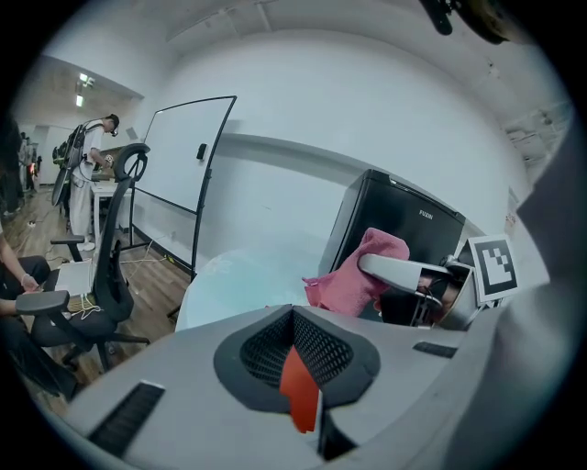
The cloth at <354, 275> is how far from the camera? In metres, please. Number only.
0.163
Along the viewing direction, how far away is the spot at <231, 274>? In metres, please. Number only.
0.480
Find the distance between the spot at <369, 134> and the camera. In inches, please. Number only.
28.3
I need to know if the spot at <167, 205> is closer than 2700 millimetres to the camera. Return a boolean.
True
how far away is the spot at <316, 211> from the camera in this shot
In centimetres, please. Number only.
98.0
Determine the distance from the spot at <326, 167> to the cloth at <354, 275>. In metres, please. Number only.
0.947
